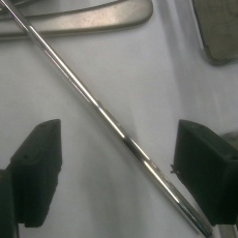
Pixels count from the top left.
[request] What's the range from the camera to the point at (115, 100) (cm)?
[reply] About 13.7 cm from the camera.
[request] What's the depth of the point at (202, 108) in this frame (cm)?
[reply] It's 15.1 cm away.
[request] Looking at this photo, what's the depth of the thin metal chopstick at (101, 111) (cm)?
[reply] I'd estimate 13.5 cm.
